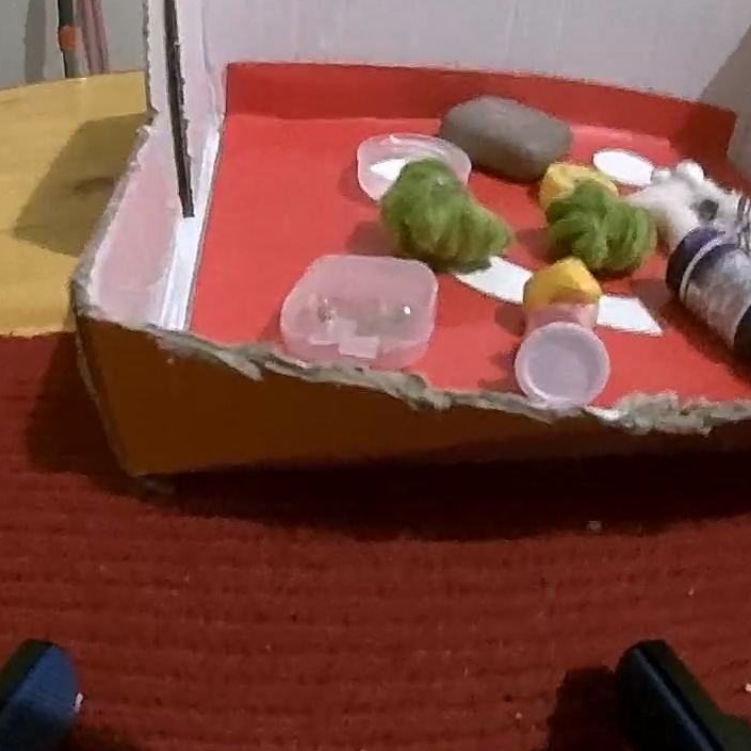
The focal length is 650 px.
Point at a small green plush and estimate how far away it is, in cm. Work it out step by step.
Pixel: (434, 222)
Edge pixels: (395, 182), (481, 267)
Span in pixels = sqrt((481 - 395)^2 + (267 - 182)^2) = 121 px
Physical span ≈ 3.6 cm
Depth = focal length * physical span / span in pixels = 650 * 3.6 / 121 = 19.3 cm
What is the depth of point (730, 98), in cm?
25.8
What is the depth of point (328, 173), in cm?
23.4
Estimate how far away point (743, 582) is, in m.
0.131
